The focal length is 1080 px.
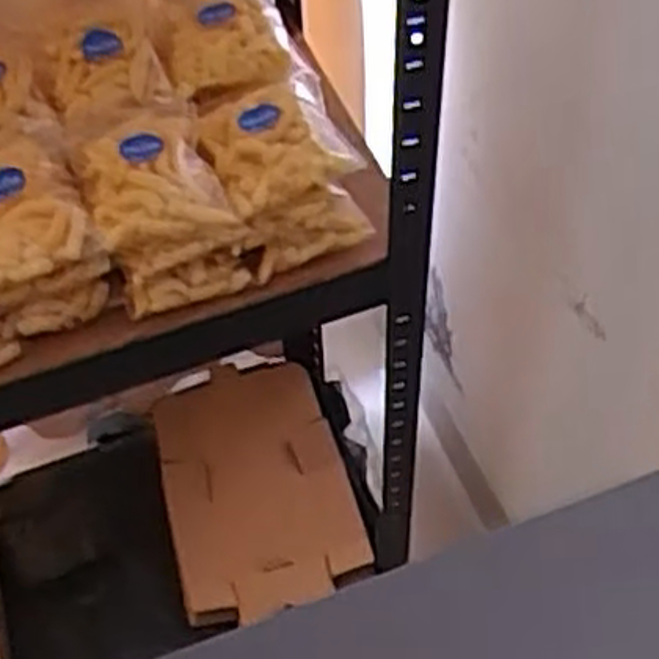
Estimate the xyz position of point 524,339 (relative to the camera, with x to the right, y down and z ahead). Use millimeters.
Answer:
(238, 15, 1318)

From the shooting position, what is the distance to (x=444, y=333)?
136.5 centimetres

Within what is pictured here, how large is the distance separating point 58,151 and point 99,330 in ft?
0.40

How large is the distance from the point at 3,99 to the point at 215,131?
5.96 inches

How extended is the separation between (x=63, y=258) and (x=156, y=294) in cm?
7.8

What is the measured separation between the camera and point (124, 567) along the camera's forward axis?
1.26 m

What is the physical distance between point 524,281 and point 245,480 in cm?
40.8

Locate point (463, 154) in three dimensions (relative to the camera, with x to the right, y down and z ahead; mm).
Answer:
(133, -171, 1092)

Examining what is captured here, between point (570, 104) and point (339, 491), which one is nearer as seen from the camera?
point (570, 104)

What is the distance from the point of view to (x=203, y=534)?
4.188 feet

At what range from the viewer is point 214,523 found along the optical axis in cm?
127.6

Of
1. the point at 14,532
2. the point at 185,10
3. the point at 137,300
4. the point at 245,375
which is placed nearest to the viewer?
the point at 137,300

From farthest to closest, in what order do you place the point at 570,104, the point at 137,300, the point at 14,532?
1. the point at 14,532
2. the point at 570,104
3. the point at 137,300

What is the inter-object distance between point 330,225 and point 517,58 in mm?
305

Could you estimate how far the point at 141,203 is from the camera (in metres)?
0.70

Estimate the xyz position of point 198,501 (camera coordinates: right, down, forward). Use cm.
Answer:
(-16.0, 21.0, 129.7)

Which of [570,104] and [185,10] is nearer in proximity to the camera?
[185,10]

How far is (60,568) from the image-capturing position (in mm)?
1246

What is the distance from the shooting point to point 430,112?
27.67 inches

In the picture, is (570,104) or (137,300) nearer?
(137,300)

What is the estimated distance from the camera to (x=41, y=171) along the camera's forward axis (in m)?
0.73

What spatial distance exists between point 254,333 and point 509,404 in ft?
2.20

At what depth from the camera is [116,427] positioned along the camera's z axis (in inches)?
53.69
